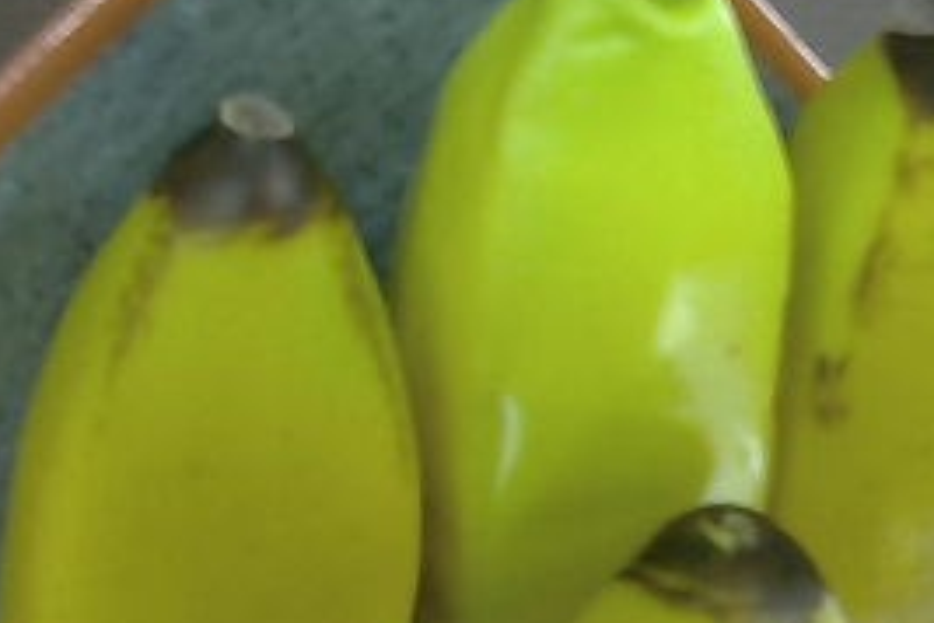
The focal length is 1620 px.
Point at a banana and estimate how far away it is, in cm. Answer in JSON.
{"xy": [215, 502], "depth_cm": 11.4}
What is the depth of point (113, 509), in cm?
11.5
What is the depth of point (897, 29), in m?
0.142
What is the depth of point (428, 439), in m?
0.124
